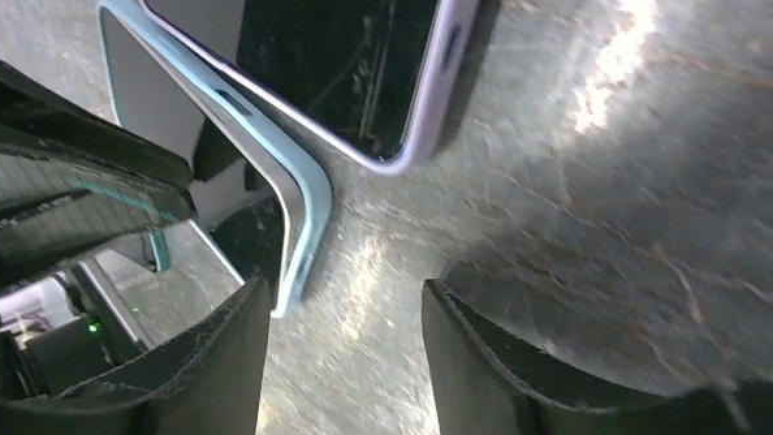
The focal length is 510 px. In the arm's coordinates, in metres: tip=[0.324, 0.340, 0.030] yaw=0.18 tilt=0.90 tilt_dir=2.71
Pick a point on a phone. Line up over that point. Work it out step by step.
Phone: pixel (335, 11)
Where the gripper would land: (393, 267)
Gap right in the picture ≈ -0.010 m
Gap up in the picture ≈ 0.076 m
Picture right, in the arm's axes = (cos(yaw), sin(yaw)) = (cos(0.18), sin(0.18)) = (0.984, 0.179)
Picture up, in the arm's axes = (-sin(yaw), cos(yaw)) = (-0.179, 0.984)
Move = gap right × picture right + gap up × picture up = -0.010 × (0.984, 0.179) + 0.076 × (-0.179, 0.984) = (-0.023, 0.073) m
New position = tip + move = (0.324, 0.340) + (-0.023, 0.073) = (0.301, 0.413) m
Distance to move = √((-0.023)² + 0.073²) = 0.077 m
Already lined up (within 0.02 m)? 0.077 ≥ 0.02, so no
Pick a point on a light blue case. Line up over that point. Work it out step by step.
Light blue case: pixel (314, 185)
Where the gripper would land: (393, 267)
Gap right in the picture ≈ -0.029 m
Gap up in the picture ≈ 0.023 m
Picture right, in the arm's axes = (cos(yaw), sin(yaw)) = (cos(0.18), sin(0.18)) = (0.984, 0.179)
Picture up, in the arm's axes = (-sin(yaw), cos(yaw)) = (-0.179, 0.984)
Move = gap right × picture right + gap up × picture up = -0.029 × (0.984, 0.179) + 0.023 × (-0.179, 0.984) = (-0.033, 0.017) m
New position = tip + move = (0.324, 0.340) + (-0.033, 0.017) = (0.291, 0.357) m
Distance to move = √((-0.033)² + 0.017²) = 0.037 m
Already lined up (within 0.02 m)? 0.037 ≥ 0.02, so no
